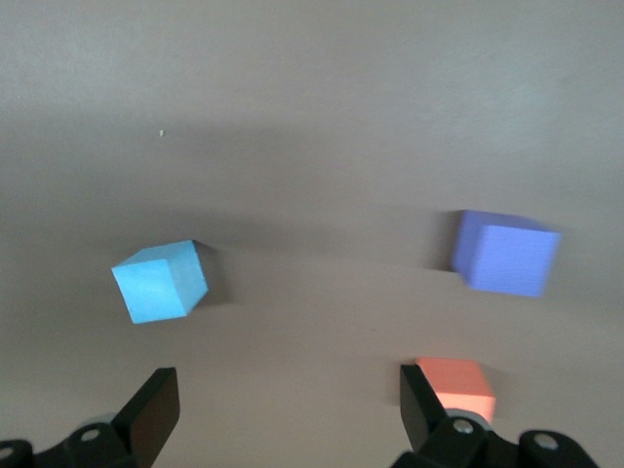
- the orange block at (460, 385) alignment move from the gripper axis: 164mm right / 121mm down
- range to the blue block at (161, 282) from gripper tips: 230mm
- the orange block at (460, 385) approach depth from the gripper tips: 210mm
